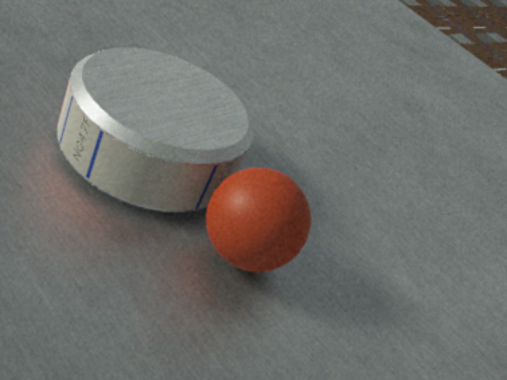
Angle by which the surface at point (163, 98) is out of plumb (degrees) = 90
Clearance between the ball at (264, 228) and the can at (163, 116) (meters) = 0.006
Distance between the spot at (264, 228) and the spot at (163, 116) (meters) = 0.068
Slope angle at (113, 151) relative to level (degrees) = 90
